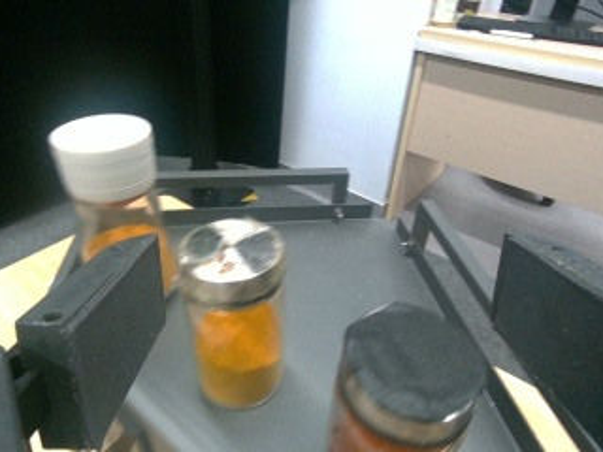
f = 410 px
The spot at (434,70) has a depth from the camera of 64.3 in.
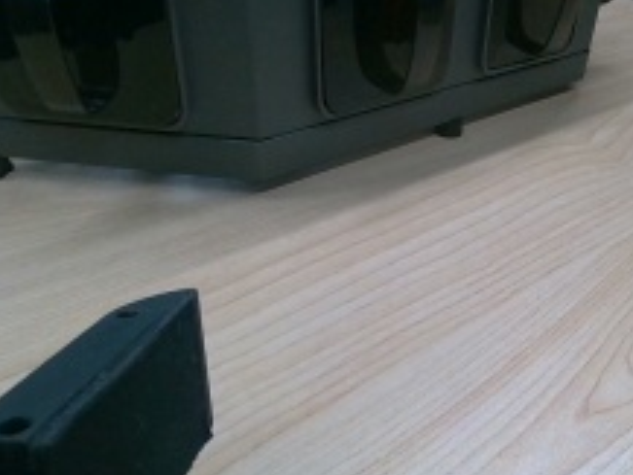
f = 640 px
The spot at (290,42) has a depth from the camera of 11.2 in.
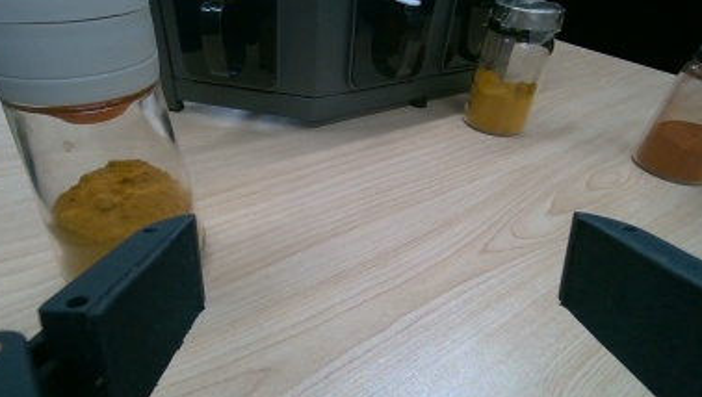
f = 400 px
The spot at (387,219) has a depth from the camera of 10.5 in.
